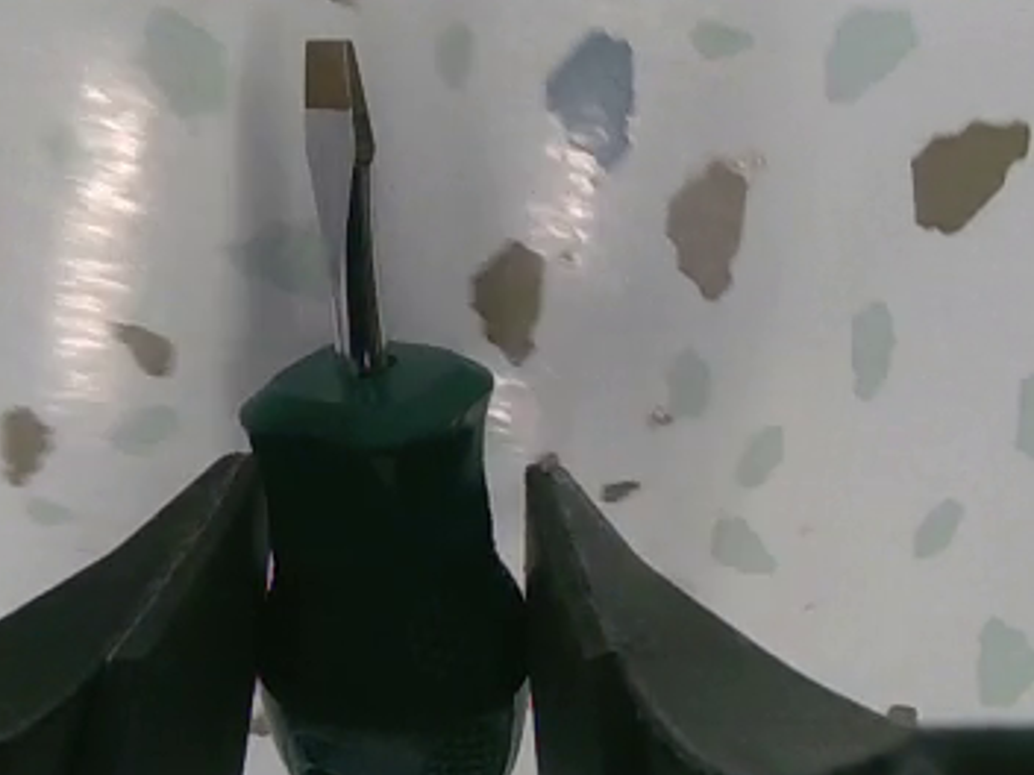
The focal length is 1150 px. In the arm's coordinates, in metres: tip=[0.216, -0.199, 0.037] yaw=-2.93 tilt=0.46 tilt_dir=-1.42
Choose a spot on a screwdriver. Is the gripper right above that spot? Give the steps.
Screwdriver: at (392, 629)
Spot straight below the gripper: (396, 483)
Offset right in the image ≈ -0.001 m
Offset up in the image ≈ -0.008 m
Image right, in the arm's axes = (cos(yaw), sin(yaw)) = (cos(-2.93), sin(-2.93)) = (-0.978, -0.210)
Image up, in the arm's axes = (-sin(yaw), cos(yaw)) = (0.210, -0.978)
Move = offset right · image right + offset up · image up = -0.001 · (-0.978, -0.210) + (-0.008) · (0.210, -0.978) = (-0.001, 0.008) m
Goal = tip + move = (0.216, -0.199) + (-0.001, 0.008) = (0.215, -0.191) m
Length of the move = √((-0.001)² + 0.008²) = 0.008 m
Lined up (within 0.02 m)? 0.008 < 0.02, so yes
